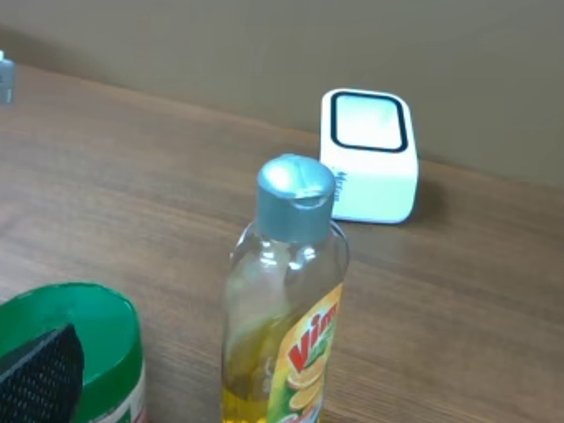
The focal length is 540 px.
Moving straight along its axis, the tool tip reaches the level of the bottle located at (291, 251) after 10 cm.
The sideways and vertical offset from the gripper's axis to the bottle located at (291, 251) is 2 cm to the left and 5 cm down.
